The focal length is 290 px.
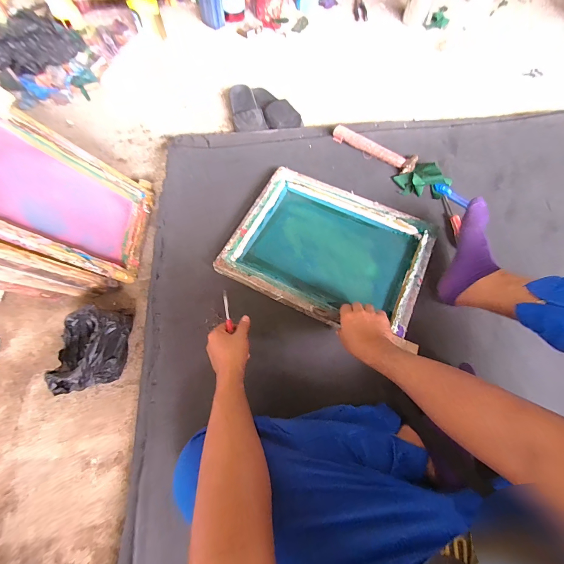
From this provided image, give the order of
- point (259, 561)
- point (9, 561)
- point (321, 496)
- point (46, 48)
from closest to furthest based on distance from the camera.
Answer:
point (259, 561), point (321, 496), point (9, 561), point (46, 48)

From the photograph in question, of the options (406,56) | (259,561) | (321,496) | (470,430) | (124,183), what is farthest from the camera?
(406,56)

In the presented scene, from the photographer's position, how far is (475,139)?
0.852m

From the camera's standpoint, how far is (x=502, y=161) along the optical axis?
84.6cm

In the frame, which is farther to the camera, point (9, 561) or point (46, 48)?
point (46, 48)

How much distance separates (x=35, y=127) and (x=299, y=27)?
1.093 m

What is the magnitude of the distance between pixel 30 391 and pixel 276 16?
152.9 centimetres

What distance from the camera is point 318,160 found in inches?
34.38

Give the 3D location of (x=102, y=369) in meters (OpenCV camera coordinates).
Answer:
(-0.389, 0.190, 0.631)

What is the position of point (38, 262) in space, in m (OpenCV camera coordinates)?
(-0.512, -0.042, 0.612)

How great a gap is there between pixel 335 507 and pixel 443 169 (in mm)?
900

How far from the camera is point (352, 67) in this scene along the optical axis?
121.1cm

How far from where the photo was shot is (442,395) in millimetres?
389

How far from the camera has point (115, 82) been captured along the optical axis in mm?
1057

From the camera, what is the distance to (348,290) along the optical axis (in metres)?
0.699

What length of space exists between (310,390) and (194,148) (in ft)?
2.498

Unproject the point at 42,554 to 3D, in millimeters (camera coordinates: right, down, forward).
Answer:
(-447, 508, 544)

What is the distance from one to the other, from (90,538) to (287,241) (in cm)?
72.5

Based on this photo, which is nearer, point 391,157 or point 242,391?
point 242,391

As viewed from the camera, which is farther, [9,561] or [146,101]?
[146,101]

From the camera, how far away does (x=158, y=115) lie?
3.306ft

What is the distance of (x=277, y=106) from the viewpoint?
0.971 m

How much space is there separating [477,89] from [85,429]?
1.709 m
